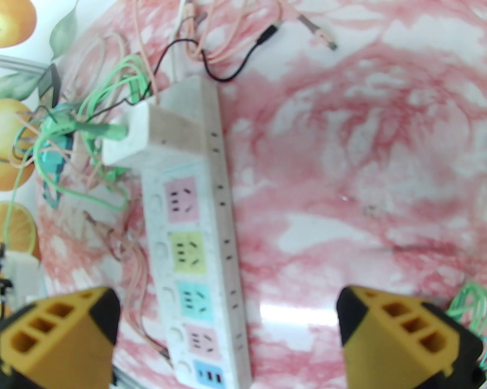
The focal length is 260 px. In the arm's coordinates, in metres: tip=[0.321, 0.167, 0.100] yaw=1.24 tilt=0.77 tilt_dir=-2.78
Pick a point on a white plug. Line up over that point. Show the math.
White plug: pixel (163, 139)
Spot straight below the gripper: (304, 261)
Offset right in the picture ≈ -0.062 m
Offset up in the picture ≈ 0.081 m
Picture right, in the arm's axes = (cos(yaw), sin(yaw)) = (cos(1.24), sin(1.24)) = (0.325, 0.946)
Picture up, in the arm's axes = (-sin(yaw), cos(yaw)) = (-0.946, 0.325)
Move = offset right × picture right + offset up × picture up = -0.062 × (0.325, 0.946) + 0.081 × (-0.946, 0.325) = (-0.097, -0.032) m
Goal = tip + move = (0.321, 0.167) + (-0.097, -0.032) = (0.224, 0.135) m
Length of the move = √((-0.097)² + (-0.032)²) = 0.102 m
Lined up before moving (within 0.02 m)? 0.102 ≥ 0.02, so no
